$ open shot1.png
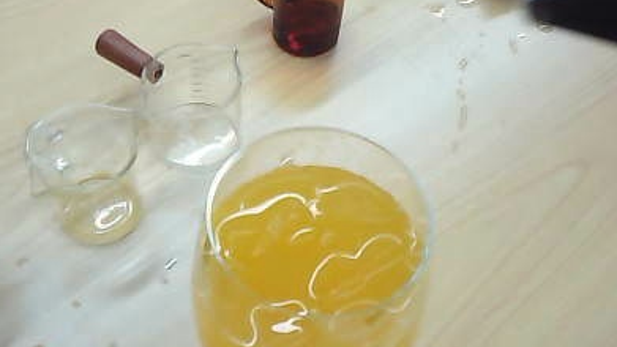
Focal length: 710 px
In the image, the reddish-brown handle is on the left.
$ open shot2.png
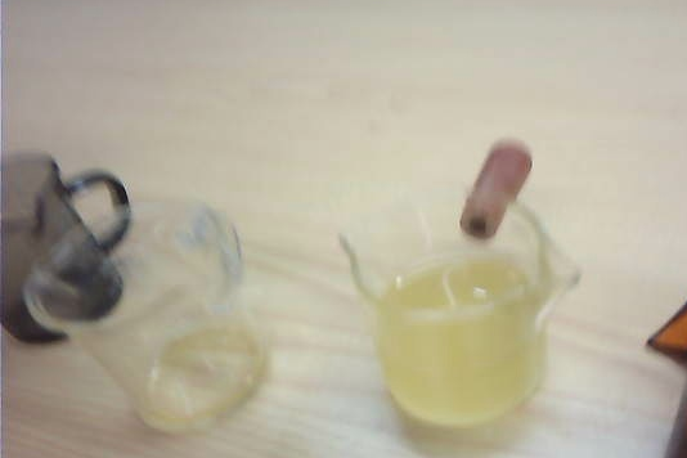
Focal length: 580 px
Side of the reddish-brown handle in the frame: right.
